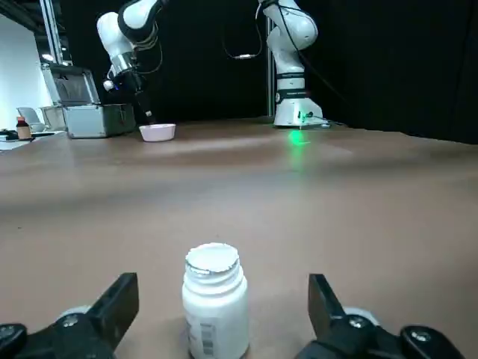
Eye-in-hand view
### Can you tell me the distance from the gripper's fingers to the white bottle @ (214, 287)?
0.8 inches

